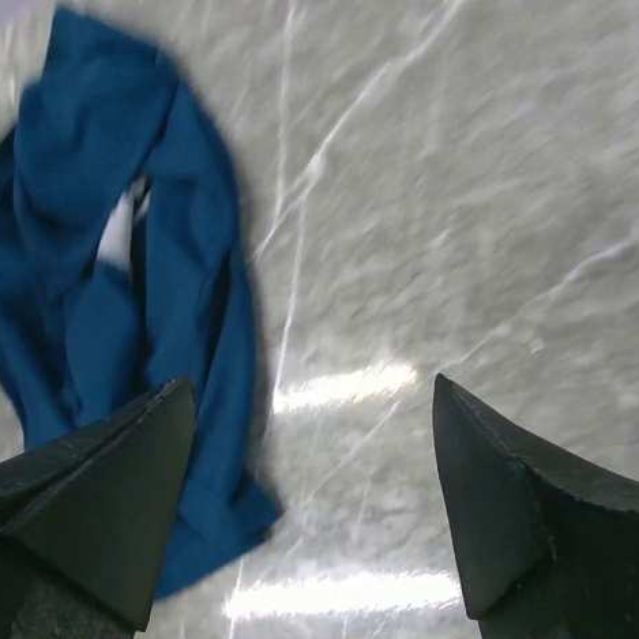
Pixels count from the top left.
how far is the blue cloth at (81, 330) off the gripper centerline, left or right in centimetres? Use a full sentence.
Centering the tool tip on the blue cloth at (81, 330) calls for a sideways translation of 16.4 cm to the left.
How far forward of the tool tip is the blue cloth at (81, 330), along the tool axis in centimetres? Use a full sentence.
The approach-axis offset between the TCP and the blue cloth at (81, 330) is 14.6 cm.
